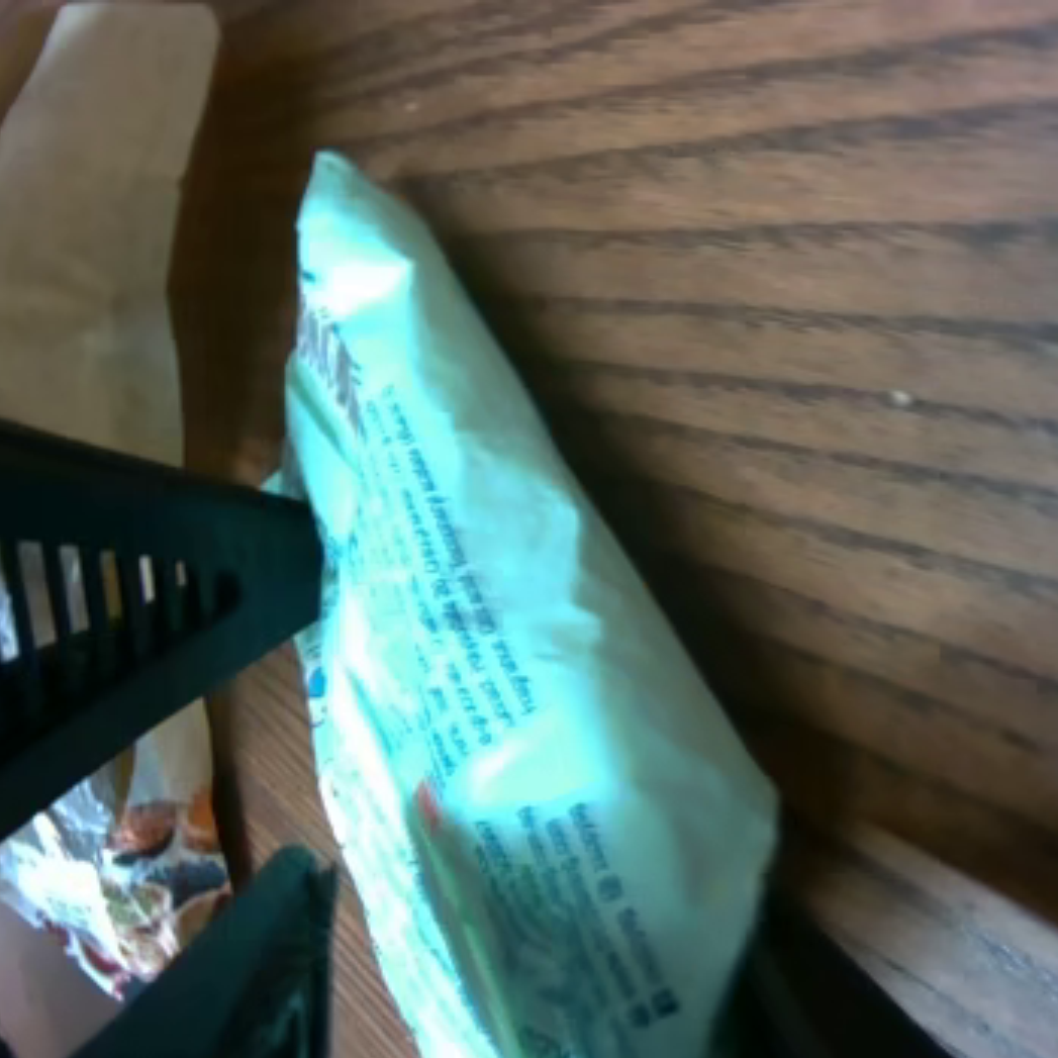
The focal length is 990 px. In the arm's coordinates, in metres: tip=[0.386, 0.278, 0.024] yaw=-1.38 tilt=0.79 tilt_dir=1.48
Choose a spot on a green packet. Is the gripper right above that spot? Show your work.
Green packet: at (547, 792)
Spot straight below the gripper: (541, 902)
Gap right in the image: about 0.004 m
Gap up in the image: about 0.014 m
Image right, in the arm's axes = (cos(yaw), sin(yaw)) = (cos(-1.38), sin(-1.38)) = (0.190, -0.982)
Image up, in the arm's axes = (-sin(yaw), cos(yaw)) = (0.982, 0.190)
Move = gap right * image right + gap up * image up = 0.004 * (0.190, -0.982) + 0.014 * (0.982, 0.190) = (0.015, -0.001) m
Target = tip + move = (0.386, 0.278) + (0.015, -0.001) = (0.401, 0.277) m
Distance to move = sqrt(0.015^2 + (-0.001)^2) = 0.015 m
Lined up (within 0.02 m)? 0.015 < 0.02, so yes
